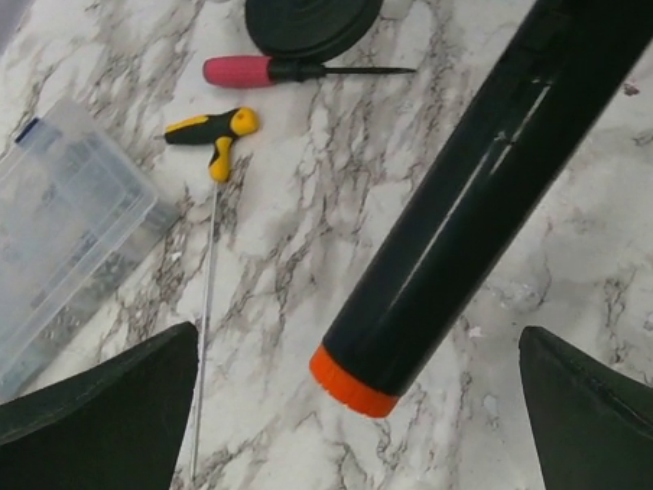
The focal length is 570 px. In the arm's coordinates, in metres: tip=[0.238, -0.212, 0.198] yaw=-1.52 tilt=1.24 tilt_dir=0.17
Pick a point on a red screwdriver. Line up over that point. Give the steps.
Red screwdriver: pixel (241, 70)
Spot straight below the gripper: (384, 355)
Error right in the image: about -0.157 m
Error up in the image: about 0.245 m
Image right, in the arm's axes = (cos(yaw), sin(yaw)) = (cos(-1.52), sin(-1.52)) = (0.051, -0.999)
Image up, in the arm's axes = (-sin(yaw), cos(yaw)) = (0.999, 0.051)
Move = error right * image right + error up * image up = -0.157 * (0.051, -0.999) + 0.245 * (0.999, 0.051) = (0.237, 0.169) m
New position = tip + move = (0.238, -0.212) + (0.237, 0.169) = (0.475, -0.043) m
Distance to move = sqrt(0.237^2 + 0.169^2) = 0.291 m
Lined up before the move (within 0.02 m)? 0.291 >= 0.02, so no
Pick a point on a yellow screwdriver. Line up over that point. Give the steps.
Yellow screwdriver: pixel (202, 130)
Spot straight below the gripper: (384, 355)
Error right in the image: about -0.189 m
Error up in the image: about 0.204 m
Image right, in the arm's axes = (cos(yaw), sin(yaw)) = (cos(-1.52), sin(-1.52)) = (0.051, -0.999)
Image up, in the arm's axes = (-sin(yaw), cos(yaw)) = (0.999, 0.051)
Move = error right * image right + error up * image up = -0.189 * (0.051, -0.999) + 0.204 * (0.999, 0.051) = (0.194, 0.199) m
New position = tip + move = (0.238, -0.212) + (0.194, 0.199) = (0.432, -0.013) m
Distance to move = sqrt(0.194^2 + 0.199^2) = 0.278 m
Lined up before the move (within 0.02 m)? 0.278 >= 0.02, so no
